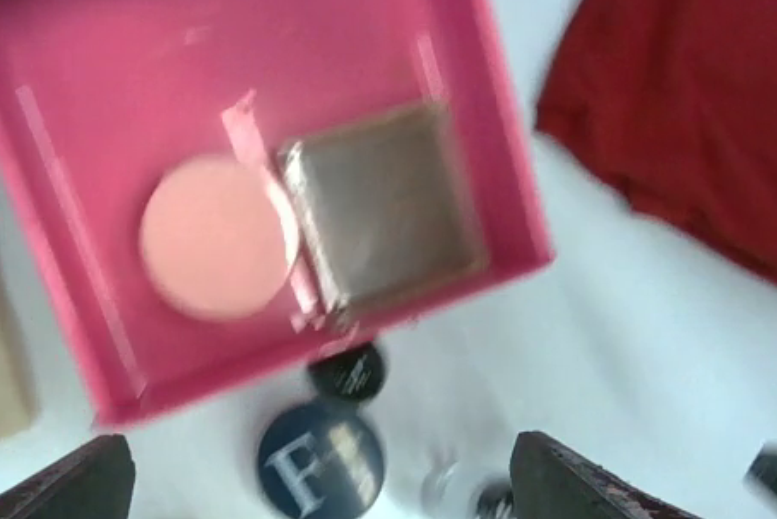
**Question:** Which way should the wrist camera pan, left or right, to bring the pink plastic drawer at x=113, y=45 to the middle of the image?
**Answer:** left

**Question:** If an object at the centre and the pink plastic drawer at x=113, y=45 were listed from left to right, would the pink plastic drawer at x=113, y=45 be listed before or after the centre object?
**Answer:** before

